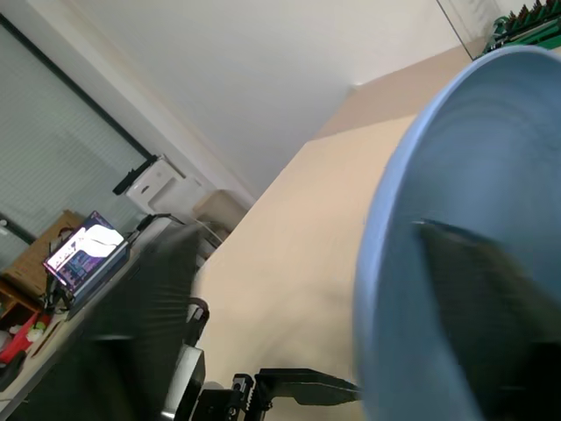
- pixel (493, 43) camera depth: 19.8 inches
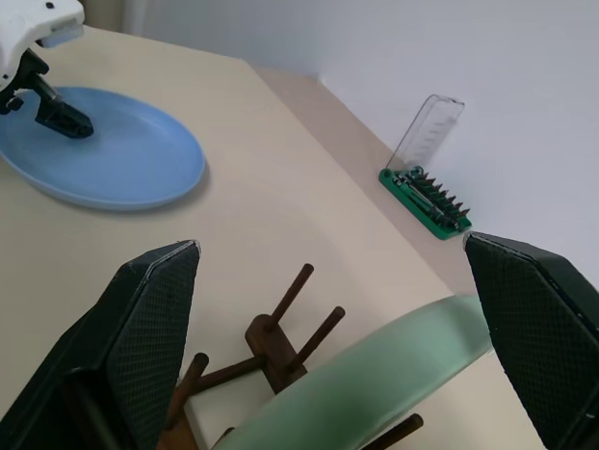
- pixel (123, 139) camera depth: 16.1 inches
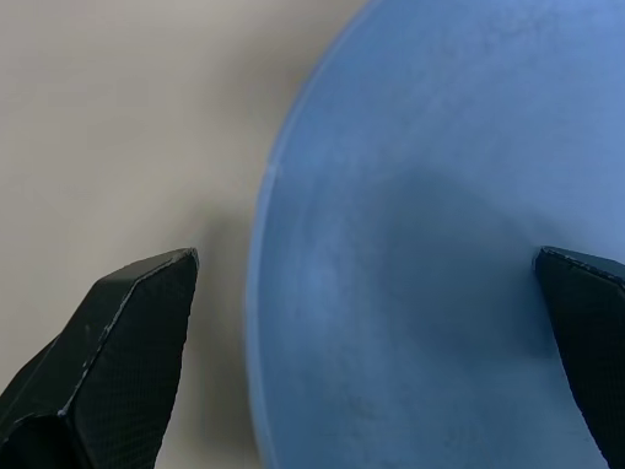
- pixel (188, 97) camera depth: 5.0 inches
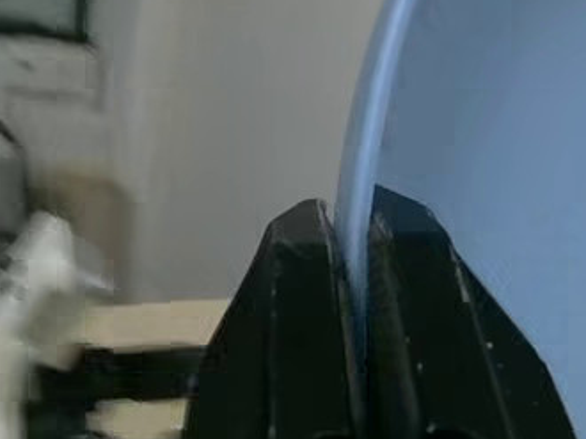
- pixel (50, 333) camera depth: 11.1 inches
